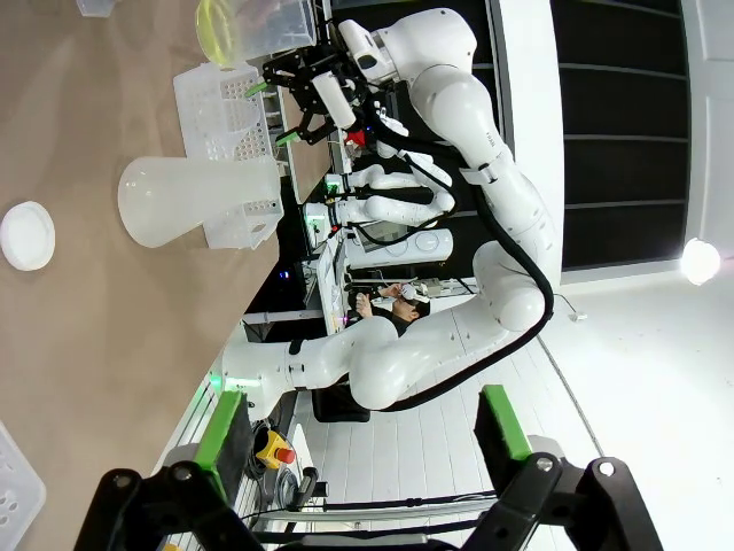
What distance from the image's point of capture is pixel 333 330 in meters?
2.124

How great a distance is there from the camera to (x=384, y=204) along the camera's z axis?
6.465 ft

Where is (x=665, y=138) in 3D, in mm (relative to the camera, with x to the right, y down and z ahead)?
(3557, -1714, 3810)

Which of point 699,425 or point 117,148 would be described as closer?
point 117,148

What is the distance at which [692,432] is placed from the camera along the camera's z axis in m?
2.176

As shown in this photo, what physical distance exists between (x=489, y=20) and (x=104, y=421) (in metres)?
4.541

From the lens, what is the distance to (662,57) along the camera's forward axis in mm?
3399

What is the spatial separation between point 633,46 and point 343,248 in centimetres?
400.6

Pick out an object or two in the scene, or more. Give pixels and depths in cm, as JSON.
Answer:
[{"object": "conical flask", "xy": [196, 201], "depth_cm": 39.0}]

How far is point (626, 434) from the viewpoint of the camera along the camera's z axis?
238.1 centimetres

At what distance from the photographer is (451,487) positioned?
93.78 inches

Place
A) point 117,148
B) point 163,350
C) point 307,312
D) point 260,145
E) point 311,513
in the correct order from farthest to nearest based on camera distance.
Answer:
point 307,312, point 311,513, point 260,145, point 163,350, point 117,148

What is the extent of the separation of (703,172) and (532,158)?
2.503 metres

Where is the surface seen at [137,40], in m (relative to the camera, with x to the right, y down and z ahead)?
(-0.280, -0.297, 0.394)

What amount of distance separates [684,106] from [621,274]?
2.302 meters

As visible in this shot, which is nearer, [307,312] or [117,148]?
[117,148]

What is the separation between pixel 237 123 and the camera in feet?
2.053

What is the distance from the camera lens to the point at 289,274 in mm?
2713
